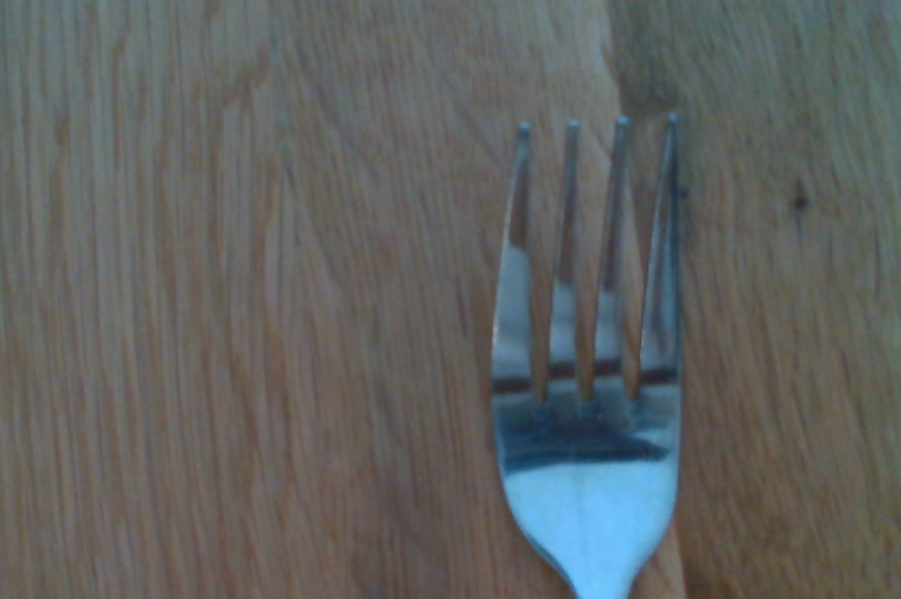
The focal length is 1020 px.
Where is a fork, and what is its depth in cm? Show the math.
Location: (588, 458)
Opposite edges: (497, 445), (677, 445)
Apparent size = 677 - 497 = 180 px
True size ≈ 2.6 cm
Distance = focal length * true size / apparent size = 1020 * 2.6 / 180 = 14.7 cm
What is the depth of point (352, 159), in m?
0.155
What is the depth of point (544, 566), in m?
0.152
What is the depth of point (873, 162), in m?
0.153
